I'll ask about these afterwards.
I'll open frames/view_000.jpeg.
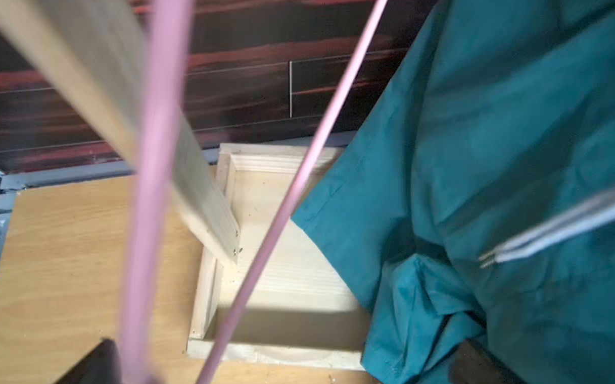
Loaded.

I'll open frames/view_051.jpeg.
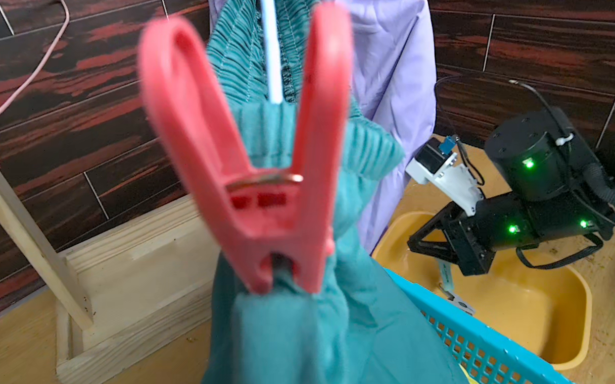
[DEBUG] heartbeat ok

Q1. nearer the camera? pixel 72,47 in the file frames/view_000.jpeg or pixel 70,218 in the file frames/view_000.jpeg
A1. Pixel 72,47 in the file frames/view_000.jpeg.

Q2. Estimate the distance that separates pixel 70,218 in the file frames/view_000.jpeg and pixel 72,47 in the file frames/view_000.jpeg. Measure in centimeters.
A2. ~42.6 cm.

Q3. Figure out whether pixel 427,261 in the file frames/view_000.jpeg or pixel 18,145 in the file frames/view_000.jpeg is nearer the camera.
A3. Pixel 427,261 in the file frames/view_000.jpeg.

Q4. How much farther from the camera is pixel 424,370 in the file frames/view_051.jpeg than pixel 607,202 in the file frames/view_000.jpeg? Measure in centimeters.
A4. 17.9 cm.

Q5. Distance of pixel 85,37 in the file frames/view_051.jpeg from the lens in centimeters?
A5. ~48.7 cm.

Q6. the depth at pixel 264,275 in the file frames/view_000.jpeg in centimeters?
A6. ~42.0 cm.

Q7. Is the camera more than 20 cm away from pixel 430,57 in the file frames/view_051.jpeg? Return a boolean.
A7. True

